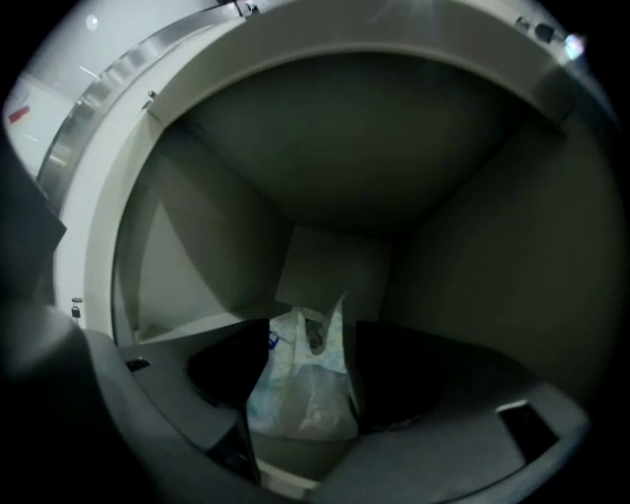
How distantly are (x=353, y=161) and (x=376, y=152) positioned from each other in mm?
23

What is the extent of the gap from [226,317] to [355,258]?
307mm

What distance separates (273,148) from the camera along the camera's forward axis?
11.3cm

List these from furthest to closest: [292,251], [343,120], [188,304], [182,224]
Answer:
1. [292,251]
2. [188,304]
3. [182,224]
4. [343,120]

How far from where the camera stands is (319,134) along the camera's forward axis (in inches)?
3.50

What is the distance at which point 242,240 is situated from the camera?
24.9cm

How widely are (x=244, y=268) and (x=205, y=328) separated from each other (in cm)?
12.8

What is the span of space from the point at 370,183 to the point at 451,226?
0.090m

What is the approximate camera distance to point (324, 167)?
132mm

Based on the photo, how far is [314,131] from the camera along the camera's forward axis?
0.284 ft

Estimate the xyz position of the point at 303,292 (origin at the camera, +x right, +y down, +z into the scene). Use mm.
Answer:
(-28, 114, 392)

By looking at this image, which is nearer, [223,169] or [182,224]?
[182,224]

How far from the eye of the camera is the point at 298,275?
402 mm

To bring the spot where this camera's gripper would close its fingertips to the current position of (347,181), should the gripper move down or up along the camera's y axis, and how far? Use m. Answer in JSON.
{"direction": "up", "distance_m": 0.126}

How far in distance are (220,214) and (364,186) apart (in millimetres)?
195

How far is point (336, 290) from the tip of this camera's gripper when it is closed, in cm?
27.5

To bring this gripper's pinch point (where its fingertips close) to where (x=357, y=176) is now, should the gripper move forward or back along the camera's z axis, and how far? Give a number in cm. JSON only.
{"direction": "forward", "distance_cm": 2.6}

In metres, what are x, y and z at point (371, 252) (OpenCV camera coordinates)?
(0.143, 0.005, 0.354)

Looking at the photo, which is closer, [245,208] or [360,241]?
[245,208]

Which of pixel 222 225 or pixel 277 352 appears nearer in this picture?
pixel 277 352

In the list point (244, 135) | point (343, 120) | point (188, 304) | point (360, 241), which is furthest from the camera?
point (360, 241)

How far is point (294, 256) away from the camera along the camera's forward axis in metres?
0.410

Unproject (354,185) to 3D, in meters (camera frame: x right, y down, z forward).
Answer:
(0.044, -0.071, 0.151)

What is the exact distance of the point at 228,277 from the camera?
23.2cm

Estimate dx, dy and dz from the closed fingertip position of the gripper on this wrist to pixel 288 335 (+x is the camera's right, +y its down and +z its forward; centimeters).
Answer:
(-1.6, 2.3, 1.6)

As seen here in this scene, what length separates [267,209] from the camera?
290 millimetres

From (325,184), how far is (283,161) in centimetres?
5.4
